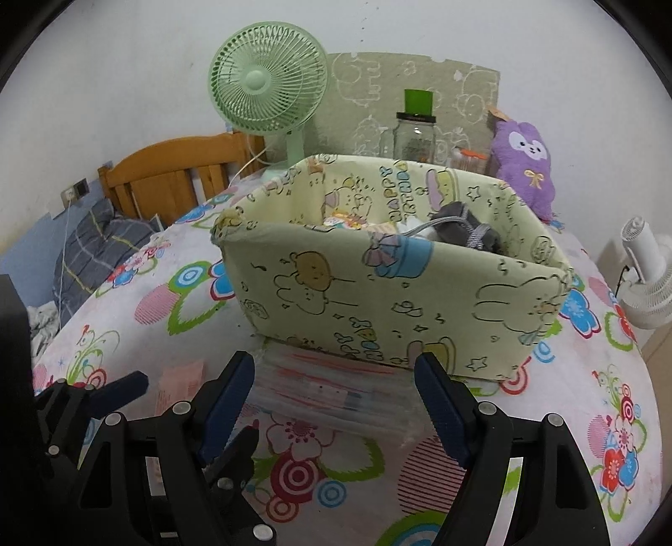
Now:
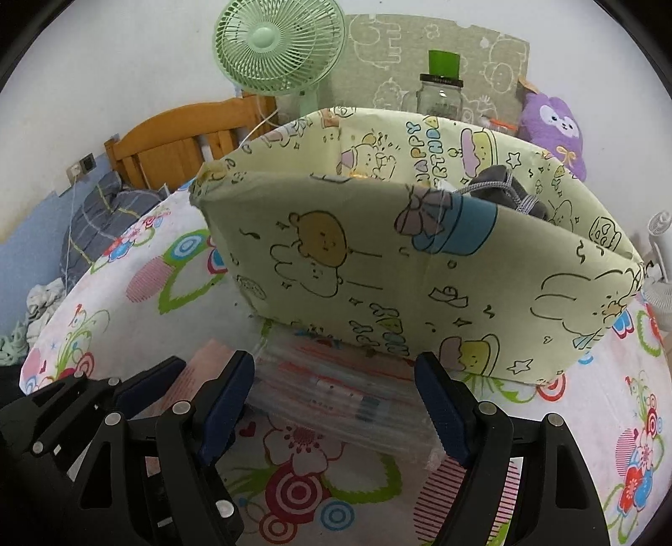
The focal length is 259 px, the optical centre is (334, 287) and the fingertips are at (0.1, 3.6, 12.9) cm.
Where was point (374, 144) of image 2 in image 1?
[353, 187]
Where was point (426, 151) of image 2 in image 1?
[397, 191]
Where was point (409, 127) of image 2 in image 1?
[382, 171]
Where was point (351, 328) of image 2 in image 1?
[336, 339]
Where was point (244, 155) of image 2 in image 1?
[249, 203]
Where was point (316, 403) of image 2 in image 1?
[310, 400]
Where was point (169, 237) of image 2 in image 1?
[172, 267]
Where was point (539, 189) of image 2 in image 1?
[496, 216]
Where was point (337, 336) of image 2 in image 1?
[325, 347]
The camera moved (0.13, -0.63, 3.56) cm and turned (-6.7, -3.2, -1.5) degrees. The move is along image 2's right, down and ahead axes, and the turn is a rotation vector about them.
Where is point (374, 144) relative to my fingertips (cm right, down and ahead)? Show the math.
Same point in image 1: (353, 187)
Lens distortion: too large to triangulate
Depth ≈ 18.9 cm
Right of the camera ≈ 3.4 cm
Down from the camera ≈ -11.8 cm
From the fingertips = (right, down, depth) − fingertips = (3.4, -11.8, 18.9) − (0.1, 3.6, 12.9) = (3.3, -15.4, 6.0) cm
Between the fingers? no
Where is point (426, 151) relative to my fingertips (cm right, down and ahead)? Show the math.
Same point in image 1: (397, 191)
Lens distortion: too large to triangulate
Depth ≈ 17.6 cm
Right of the camera ≈ 7.3 cm
Down from the camera ≈ -10.8 cm
From the fingertips = (right, down, depth) − fingertips = (7.3, -10.8, 17.6) − (0.1, 3.6, 12.9) = (7.2, -14.4, 4.7) cm
Between the fingers? no
